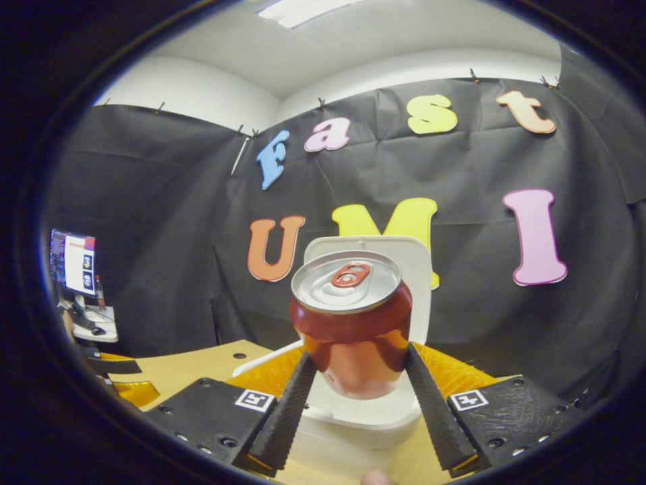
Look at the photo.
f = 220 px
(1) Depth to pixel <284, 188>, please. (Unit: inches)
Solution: 35.8
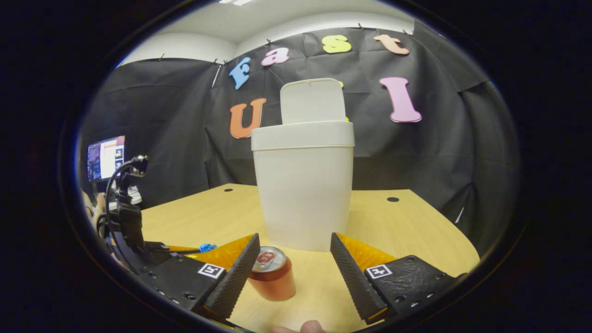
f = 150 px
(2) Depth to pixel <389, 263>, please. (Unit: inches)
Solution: 2.4
